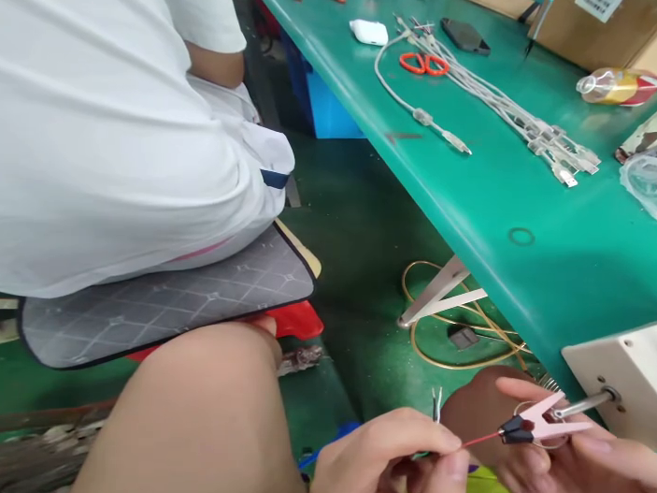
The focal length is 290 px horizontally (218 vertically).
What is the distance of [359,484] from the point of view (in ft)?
0.392

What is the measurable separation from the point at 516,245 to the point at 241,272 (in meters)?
0.433

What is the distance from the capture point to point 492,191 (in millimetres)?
311

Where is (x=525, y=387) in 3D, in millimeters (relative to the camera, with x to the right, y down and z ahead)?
(126, 124, 151)

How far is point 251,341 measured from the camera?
1.196 feet

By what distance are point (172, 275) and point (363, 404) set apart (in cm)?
70.2

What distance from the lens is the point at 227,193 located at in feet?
1.400

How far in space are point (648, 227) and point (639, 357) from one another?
0.297 metres

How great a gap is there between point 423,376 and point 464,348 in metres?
0.184

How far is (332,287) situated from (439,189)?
2.846 ft

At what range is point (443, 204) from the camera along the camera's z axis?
0.985ft

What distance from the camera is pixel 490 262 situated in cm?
24.7

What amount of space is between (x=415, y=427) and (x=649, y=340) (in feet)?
0.549

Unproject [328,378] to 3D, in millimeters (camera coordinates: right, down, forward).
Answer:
(-6, 537, 894)

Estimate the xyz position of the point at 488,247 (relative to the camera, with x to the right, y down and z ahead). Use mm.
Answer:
(153, -1, 258)

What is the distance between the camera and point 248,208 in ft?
1.553

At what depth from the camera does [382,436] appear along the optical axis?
0.405ft

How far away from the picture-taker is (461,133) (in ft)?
1.283
